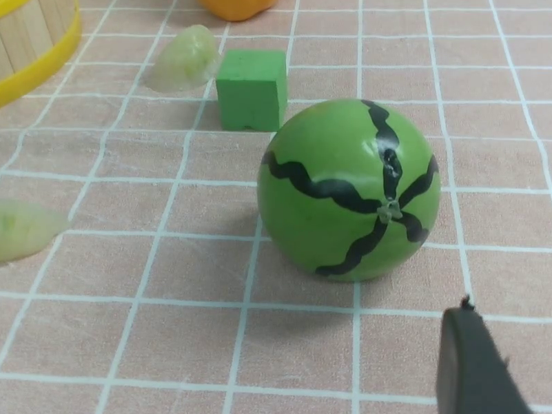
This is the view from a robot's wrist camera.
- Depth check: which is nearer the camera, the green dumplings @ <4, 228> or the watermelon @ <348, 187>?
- the watermelon
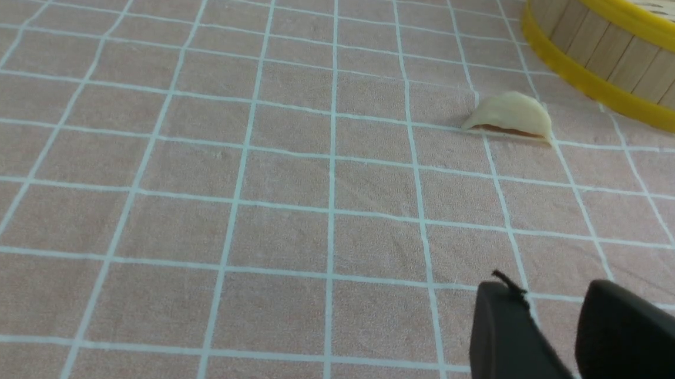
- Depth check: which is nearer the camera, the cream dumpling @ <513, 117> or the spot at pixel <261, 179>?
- the spot at pixel <261, 179>
